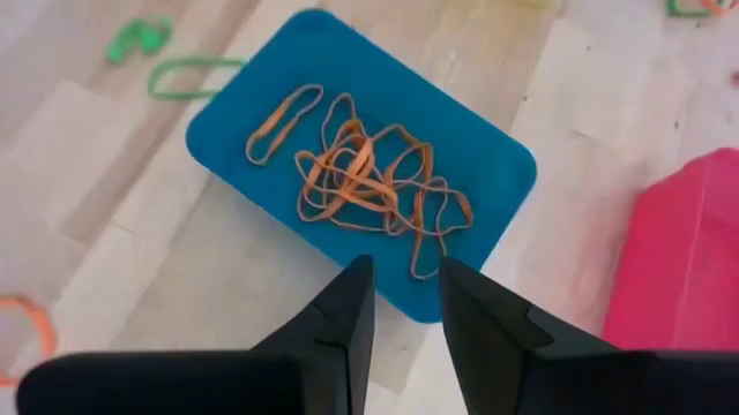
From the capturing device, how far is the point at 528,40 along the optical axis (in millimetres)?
331

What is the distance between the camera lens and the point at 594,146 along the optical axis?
312 millimetres

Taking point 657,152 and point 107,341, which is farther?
point 657,152

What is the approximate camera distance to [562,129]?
12.34 inches

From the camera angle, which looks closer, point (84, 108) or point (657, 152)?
point (84, 108)

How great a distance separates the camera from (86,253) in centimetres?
25.6

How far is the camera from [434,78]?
1.026 feet

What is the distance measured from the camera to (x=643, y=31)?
0.346 meters

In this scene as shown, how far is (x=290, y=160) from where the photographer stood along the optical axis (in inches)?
11.13

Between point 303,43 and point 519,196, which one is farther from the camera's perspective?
point 303,43

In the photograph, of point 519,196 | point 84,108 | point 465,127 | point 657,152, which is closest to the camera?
point 519,196

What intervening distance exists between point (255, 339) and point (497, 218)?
0.179m

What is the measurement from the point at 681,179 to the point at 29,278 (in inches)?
17.63

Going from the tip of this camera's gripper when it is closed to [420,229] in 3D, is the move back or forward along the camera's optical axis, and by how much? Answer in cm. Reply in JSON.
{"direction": "forward", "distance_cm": 16.5}

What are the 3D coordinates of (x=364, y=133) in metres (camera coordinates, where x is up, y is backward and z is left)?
(0.057, -0.280, 0.005)

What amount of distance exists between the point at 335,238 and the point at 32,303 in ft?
0.669

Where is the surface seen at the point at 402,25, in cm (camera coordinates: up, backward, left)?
(15.8, -32.2, -2.7)

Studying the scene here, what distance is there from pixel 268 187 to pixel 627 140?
0.300m

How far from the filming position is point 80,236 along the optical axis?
0.258m

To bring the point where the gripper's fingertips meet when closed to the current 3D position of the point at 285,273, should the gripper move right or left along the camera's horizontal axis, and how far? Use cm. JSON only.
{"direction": "left", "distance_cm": 7.1}

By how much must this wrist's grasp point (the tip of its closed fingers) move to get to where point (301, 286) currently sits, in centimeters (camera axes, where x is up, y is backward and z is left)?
(-3.6, -15.5, 6.0)

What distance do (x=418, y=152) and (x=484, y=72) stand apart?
0.099 m

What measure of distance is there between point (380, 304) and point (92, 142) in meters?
0.242

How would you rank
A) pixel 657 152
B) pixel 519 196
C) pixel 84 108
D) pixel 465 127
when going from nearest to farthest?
pixel 519 196
pixel 465 127
pixel 84 108
pixel 657 152

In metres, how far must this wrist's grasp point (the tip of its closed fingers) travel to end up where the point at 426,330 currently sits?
0.173

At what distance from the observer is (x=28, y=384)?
35 mm

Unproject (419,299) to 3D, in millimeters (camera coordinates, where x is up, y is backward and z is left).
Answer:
(-64, -267, -34)
